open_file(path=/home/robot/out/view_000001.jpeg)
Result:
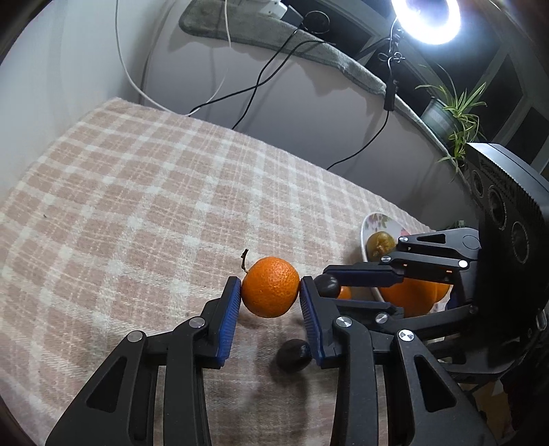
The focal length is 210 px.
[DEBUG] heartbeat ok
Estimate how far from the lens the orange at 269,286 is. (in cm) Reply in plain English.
It's about 10.9 cm away.
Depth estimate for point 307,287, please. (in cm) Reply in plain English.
I'd estimate 10.8 cm.
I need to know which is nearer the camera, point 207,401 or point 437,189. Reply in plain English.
Point 207,401, I think.
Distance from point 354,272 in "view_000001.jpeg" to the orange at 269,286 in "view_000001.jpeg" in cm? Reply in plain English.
roughly 6.9 cm
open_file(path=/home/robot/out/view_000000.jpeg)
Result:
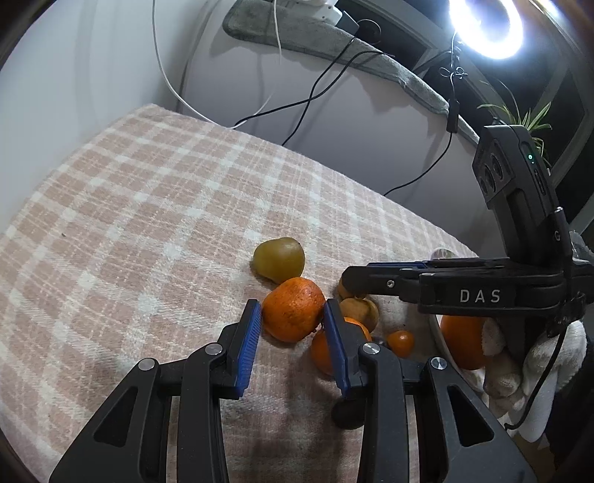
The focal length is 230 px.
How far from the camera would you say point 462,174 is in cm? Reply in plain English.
It's about 41.6 cm away.
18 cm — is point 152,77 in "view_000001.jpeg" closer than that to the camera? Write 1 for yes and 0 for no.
0
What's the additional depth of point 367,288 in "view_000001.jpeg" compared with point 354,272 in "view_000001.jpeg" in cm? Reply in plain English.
Looks like 7.0 cm.
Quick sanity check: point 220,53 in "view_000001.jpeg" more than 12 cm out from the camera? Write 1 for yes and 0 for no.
1
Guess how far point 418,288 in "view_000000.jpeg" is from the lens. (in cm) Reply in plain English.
About 10.4 cm from the camera.
